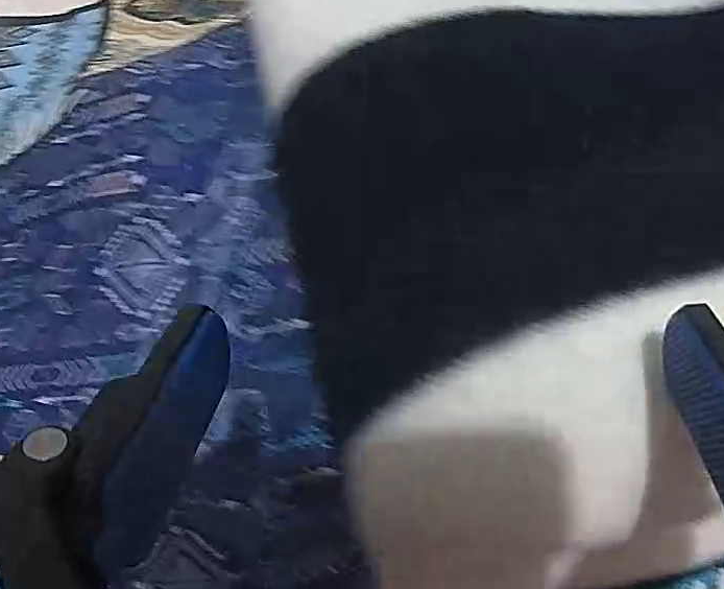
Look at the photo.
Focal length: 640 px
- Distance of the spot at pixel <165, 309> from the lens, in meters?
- 0.214 meters
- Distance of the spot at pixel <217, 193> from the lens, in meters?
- 0.227 meters
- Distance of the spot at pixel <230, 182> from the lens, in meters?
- 0.228 meters
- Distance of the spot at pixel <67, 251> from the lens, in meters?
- 0.225 meters
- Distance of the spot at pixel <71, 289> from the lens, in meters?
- 0.219 meters
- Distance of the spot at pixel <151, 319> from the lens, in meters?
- 0.213 meters
